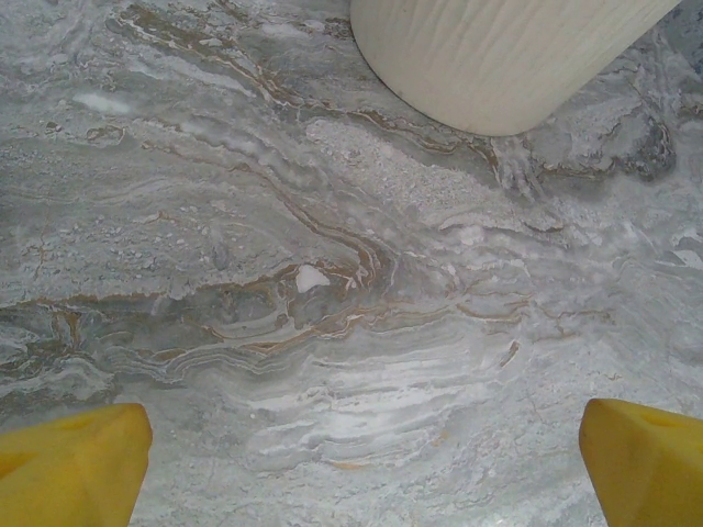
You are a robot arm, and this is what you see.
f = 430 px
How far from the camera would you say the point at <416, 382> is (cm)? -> 27.2 cm.
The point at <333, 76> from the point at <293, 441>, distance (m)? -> 0.277 m.
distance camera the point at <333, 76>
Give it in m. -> 0.352 m.
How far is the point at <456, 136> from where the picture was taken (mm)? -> 368 mm.
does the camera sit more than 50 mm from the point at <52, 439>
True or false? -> True.
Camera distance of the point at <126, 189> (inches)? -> 10.4 in.
